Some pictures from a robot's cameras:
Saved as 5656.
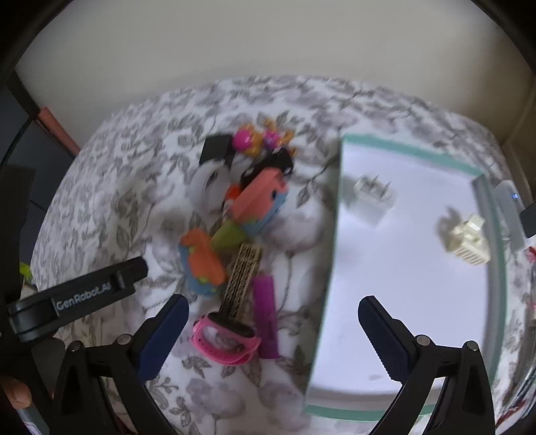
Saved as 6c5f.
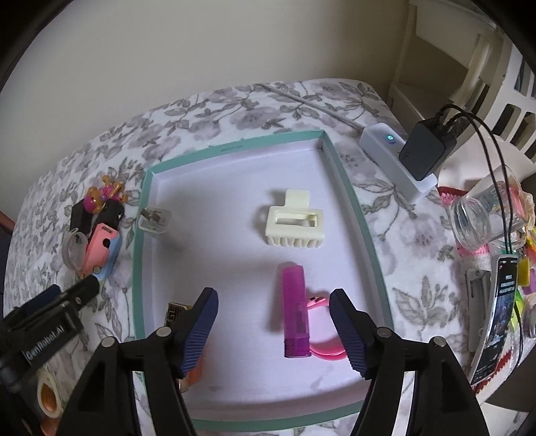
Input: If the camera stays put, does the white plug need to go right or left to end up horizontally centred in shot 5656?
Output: left
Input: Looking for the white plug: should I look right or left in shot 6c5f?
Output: left
